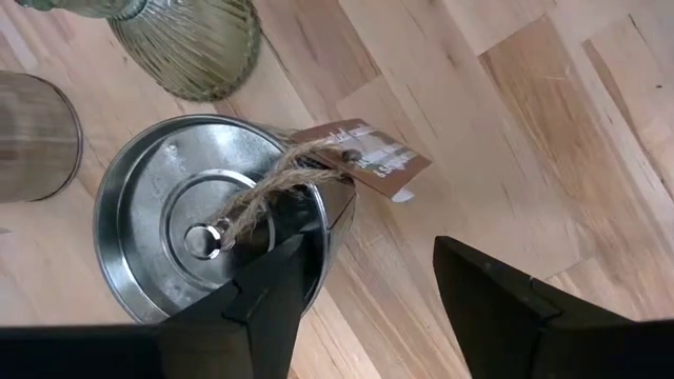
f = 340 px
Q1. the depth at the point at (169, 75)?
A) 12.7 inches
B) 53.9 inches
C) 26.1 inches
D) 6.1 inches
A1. D

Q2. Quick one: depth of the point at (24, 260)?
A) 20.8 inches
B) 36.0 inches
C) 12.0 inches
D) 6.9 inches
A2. D

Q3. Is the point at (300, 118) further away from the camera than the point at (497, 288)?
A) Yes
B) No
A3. A

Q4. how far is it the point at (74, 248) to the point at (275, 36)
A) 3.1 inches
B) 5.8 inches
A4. B

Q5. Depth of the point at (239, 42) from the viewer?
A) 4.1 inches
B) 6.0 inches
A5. B

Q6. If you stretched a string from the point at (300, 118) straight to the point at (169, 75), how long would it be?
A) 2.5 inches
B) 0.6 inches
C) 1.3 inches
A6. A

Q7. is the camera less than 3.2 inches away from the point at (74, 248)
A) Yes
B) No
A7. B

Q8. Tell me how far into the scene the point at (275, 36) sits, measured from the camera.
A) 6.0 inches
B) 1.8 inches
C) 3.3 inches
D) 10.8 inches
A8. A

